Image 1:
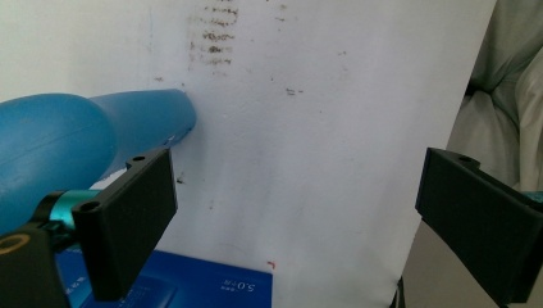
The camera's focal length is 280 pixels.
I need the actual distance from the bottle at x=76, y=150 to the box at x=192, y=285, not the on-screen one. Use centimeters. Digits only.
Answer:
19.5
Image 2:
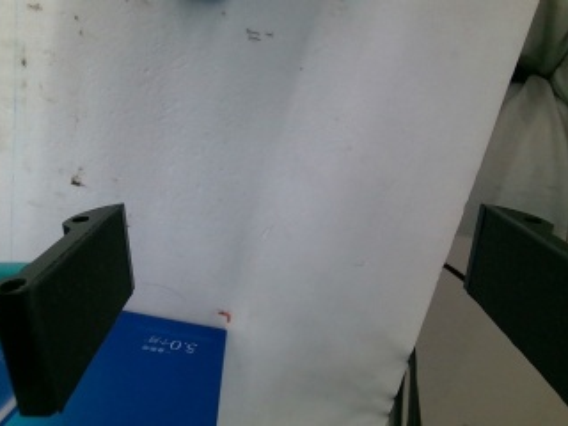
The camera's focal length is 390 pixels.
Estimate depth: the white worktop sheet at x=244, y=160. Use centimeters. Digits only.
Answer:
24.7
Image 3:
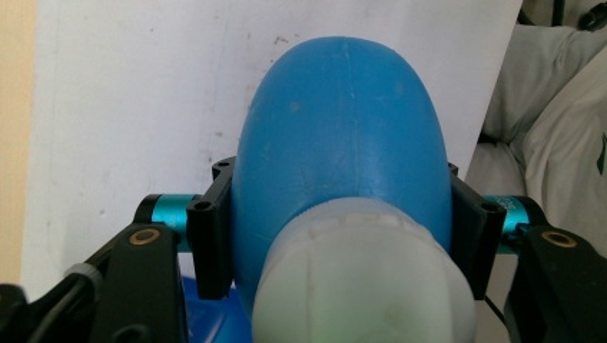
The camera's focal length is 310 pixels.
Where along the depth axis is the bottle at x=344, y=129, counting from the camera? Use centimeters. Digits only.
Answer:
8.0
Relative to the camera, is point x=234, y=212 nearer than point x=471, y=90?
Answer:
Yes.
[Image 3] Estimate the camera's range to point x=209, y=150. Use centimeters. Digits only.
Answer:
35.7
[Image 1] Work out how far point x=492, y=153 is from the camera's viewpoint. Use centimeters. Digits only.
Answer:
38.5
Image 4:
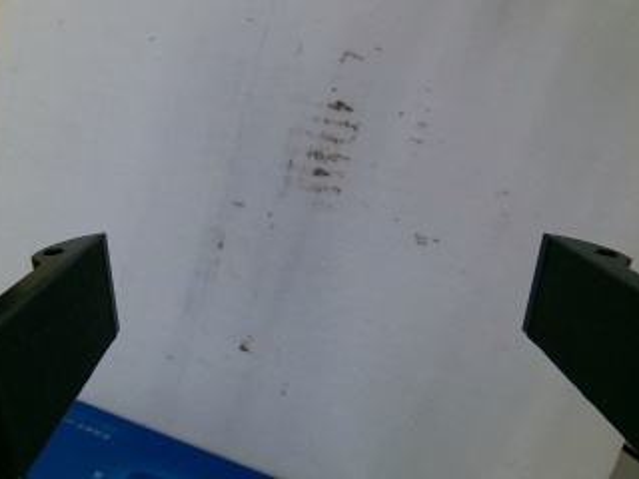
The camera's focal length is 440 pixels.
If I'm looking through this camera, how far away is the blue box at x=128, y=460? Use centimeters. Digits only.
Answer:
27.6
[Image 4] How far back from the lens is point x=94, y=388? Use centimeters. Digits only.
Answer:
31.7
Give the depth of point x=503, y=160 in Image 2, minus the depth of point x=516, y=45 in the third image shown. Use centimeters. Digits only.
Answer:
-6.6
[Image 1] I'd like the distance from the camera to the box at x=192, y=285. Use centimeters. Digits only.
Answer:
26.7
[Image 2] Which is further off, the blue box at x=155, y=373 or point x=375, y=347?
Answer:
point x=375, y=347
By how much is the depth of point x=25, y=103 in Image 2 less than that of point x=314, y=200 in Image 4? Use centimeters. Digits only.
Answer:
7.0
